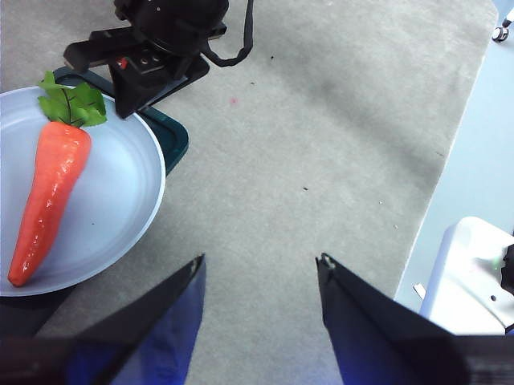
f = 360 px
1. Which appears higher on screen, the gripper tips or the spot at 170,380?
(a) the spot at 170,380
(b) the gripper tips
(b) the gripper tips
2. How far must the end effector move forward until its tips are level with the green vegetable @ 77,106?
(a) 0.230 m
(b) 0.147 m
(a) 0.230 m
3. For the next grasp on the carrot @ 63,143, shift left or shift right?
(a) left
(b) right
(a) left
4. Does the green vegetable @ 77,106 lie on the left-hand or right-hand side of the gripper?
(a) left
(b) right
(a) left
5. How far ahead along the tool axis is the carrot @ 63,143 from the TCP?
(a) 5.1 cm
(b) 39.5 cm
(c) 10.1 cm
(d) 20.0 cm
(d) 20.0 cm
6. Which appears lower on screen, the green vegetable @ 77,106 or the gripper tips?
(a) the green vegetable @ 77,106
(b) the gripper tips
(b) the gripper tips
